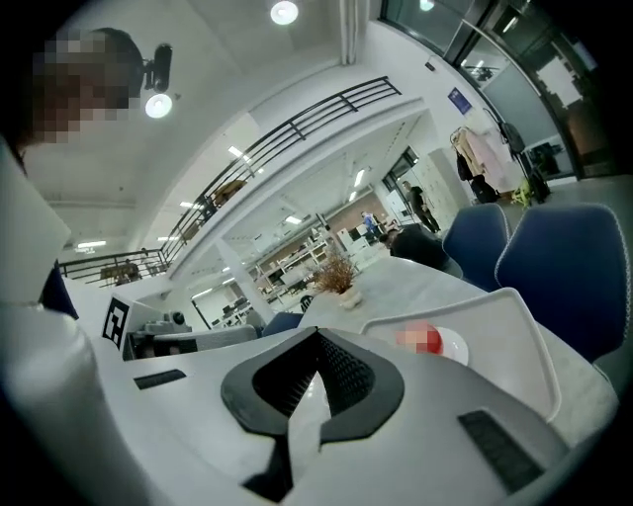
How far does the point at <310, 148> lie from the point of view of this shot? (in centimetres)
approx. 230.4 centimetres
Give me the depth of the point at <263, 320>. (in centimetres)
approx. 168.9 centimetres
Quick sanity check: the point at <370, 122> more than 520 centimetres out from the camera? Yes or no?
no
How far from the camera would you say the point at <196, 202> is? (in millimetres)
approx. 2961 millimetres
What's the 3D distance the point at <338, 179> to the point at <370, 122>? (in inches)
approx. 81.6 inches
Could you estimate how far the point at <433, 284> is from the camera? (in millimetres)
approx. 414 millimetres
